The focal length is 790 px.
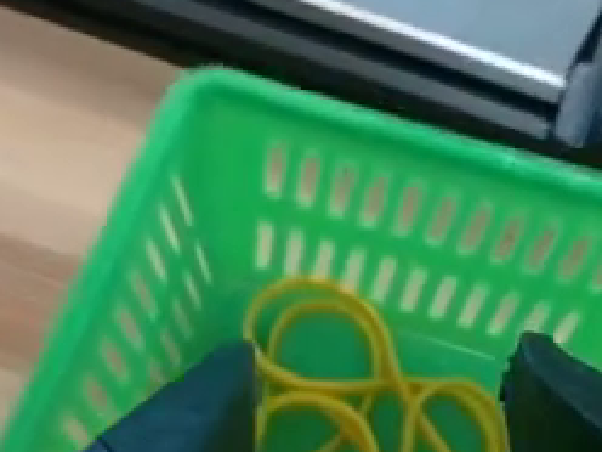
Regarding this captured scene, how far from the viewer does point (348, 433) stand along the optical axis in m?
0.167

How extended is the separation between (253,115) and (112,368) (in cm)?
5.3

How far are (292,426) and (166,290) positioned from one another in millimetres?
42

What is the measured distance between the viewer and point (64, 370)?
12.1cm

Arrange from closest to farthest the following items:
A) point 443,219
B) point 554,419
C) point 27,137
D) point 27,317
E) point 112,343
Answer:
point 554,419 → point 112,343 → point 443,219 → point 27,317 → point 27,137

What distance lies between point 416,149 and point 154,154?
1.93 inches

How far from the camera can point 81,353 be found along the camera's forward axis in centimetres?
12.5

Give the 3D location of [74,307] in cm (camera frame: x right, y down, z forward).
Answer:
(-3.6, 1.3, 12.6)

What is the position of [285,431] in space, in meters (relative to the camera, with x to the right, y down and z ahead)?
(-0.003, 0.045, 0.171)

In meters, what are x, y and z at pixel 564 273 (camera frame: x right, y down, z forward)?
(0.055, 0.010, 0.163)

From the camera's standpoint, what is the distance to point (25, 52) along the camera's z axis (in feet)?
0.733

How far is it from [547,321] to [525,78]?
0.070 meters

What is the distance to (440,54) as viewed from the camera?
0.706 feet

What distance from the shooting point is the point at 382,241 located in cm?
17.1

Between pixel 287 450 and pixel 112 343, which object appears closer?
pixel 112 343

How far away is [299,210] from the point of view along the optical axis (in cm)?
16.9

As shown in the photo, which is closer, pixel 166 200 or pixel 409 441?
pixel 166 200

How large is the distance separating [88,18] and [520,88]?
0.122m

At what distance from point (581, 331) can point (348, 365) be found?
0.052 meters

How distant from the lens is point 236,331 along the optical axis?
0.182 m

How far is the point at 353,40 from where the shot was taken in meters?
0.216

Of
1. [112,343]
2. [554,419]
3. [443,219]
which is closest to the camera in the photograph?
[554,419]

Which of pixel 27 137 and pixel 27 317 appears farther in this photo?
pixel 27 137
